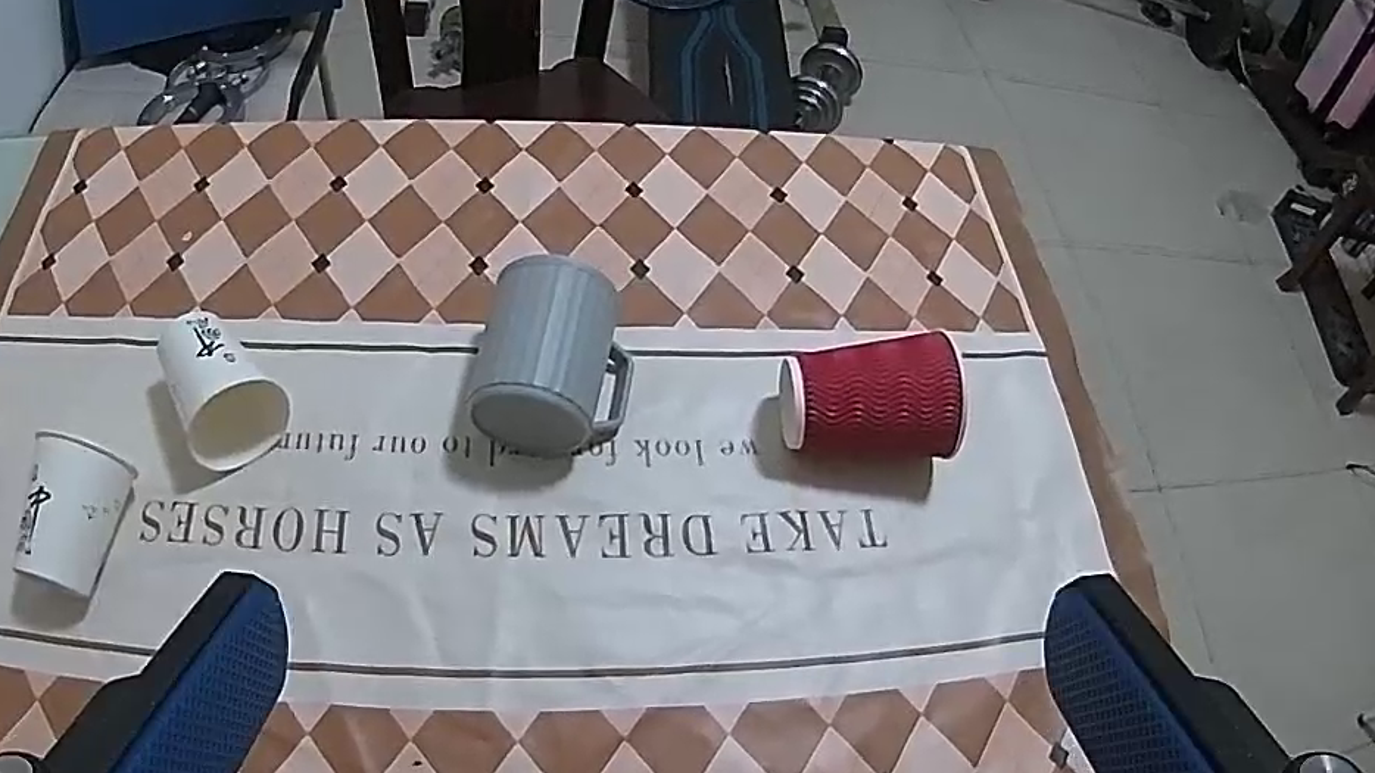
So that the arms' paths don't cross, which object should the right-hand arm in the image handle, the grey mug or the white paper cup @ (x=234, y=414)?
the grey mug
Taking error as where the robot ended minus where it should be, in image x increasing rightward: if it should be at the grey mug but ended at the red ribbed paper cup @ (x=889, y=393), is the error negative or positive?
positive
If a line-scan sensor read this frame column by column starting from the right edge, which would it capture first, the white paper cup @ (x=234, y=414) or the red ribbed paper cup @ (x=889, y=393)?
the red ribbed paper cup
